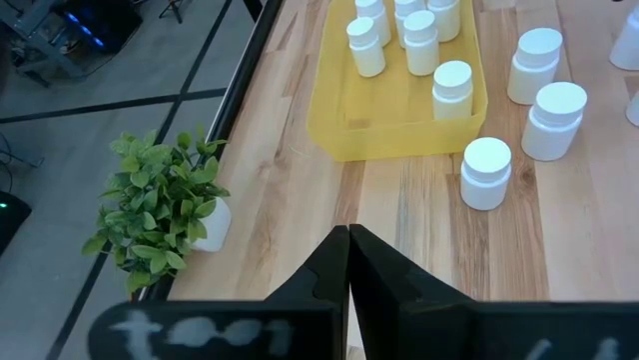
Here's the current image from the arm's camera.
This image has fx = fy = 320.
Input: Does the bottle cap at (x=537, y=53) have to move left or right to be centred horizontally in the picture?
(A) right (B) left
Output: B
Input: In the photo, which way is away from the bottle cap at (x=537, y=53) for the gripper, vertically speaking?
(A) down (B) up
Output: A
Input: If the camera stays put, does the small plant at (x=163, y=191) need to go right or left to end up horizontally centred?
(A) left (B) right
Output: B
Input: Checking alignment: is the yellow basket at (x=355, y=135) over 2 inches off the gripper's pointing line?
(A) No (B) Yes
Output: A
